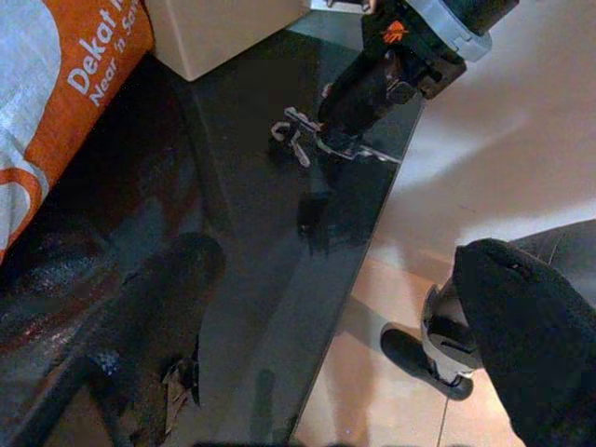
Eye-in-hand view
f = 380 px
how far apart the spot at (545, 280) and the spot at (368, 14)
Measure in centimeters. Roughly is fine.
About 17 cm apart.

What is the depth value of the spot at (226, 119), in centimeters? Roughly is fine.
Around 29 cm.

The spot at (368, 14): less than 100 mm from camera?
no

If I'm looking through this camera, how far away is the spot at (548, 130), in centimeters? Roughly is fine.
47 cm from the camera.

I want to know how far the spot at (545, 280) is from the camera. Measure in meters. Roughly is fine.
Looks like 0.08 m.

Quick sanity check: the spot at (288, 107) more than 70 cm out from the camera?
no

